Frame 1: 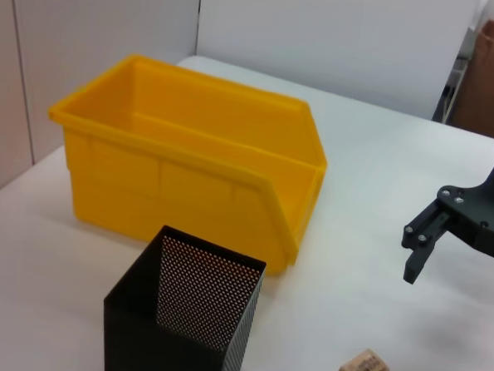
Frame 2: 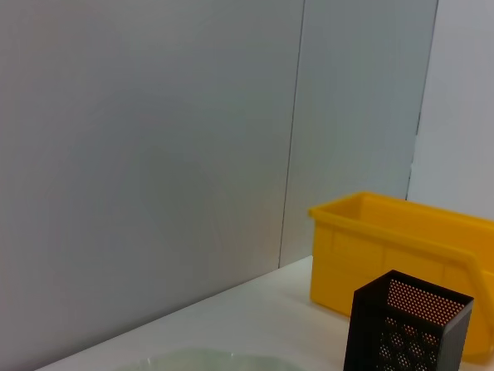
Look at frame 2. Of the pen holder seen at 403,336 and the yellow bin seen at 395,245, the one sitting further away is the yellow bin.
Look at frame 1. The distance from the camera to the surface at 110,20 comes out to 598 mm.
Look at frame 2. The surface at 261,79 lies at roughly 615 mm from the camera.
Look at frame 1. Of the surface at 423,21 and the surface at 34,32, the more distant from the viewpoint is the surface at 423,21.
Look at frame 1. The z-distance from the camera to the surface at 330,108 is 764 mm.
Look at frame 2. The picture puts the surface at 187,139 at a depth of 546 mm.
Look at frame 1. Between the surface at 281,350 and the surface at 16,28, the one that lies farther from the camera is the surface at 16,28.
